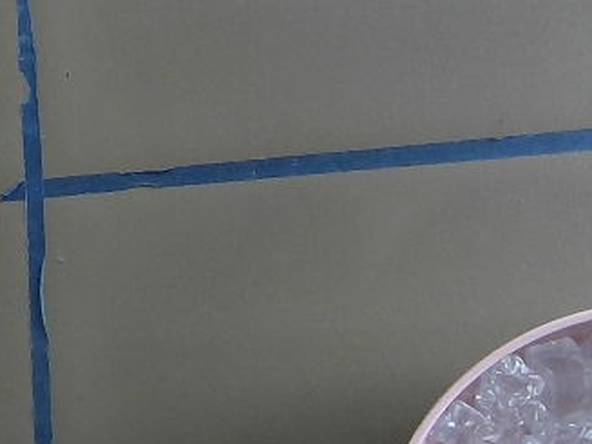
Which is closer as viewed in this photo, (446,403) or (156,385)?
(446,403)

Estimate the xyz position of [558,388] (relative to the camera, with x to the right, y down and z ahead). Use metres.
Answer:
(0.103, 0.065, 0.344)

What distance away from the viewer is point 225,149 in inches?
16.34

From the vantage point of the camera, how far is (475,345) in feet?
1.317

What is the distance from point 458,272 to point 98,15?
22.2 centimetres

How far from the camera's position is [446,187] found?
1.326 feet

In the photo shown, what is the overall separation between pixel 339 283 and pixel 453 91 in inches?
4.22

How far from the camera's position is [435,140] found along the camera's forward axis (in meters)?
0.405

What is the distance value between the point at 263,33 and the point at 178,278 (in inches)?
5.09

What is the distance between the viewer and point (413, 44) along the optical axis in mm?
407

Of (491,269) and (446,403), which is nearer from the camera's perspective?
(446,403)

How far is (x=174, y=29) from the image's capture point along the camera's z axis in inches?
16.48

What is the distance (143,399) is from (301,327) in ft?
0.284

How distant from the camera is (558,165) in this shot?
0.399 m

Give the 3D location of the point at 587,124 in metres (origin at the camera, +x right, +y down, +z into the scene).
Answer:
(0.135, -0.046, 0.399)

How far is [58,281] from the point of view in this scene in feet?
1.385

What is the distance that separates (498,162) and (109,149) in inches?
7.54

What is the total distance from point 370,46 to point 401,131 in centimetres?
4.5

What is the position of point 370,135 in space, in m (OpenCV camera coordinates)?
(0.036, -0.042, 0.408)

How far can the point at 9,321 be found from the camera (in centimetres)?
42.4
